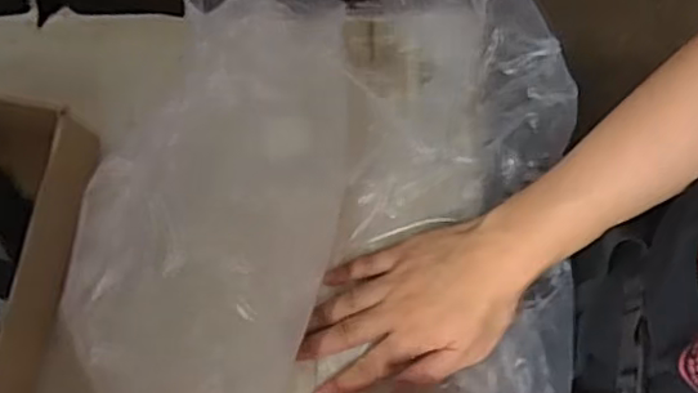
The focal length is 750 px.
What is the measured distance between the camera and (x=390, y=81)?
609 mm

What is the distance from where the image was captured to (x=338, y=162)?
55.0 centimetres

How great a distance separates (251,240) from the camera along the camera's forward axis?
48.5cm

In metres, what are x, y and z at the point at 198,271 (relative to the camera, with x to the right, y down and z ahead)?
(-0.088, 0.046, 0.476)

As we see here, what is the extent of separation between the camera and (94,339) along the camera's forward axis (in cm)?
49.9

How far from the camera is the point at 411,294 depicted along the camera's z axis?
0.53 metres

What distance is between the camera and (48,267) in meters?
0.59

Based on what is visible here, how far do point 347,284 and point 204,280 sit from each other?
5.19 inches

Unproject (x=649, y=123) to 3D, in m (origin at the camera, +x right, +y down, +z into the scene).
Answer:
(0.175, -0.042, 0.412)

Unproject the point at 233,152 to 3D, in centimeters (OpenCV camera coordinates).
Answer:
(-7.2, -2.9, 50.8)

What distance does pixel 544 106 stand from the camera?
575mm

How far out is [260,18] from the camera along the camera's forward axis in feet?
1.70

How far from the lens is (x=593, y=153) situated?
445 millimetres
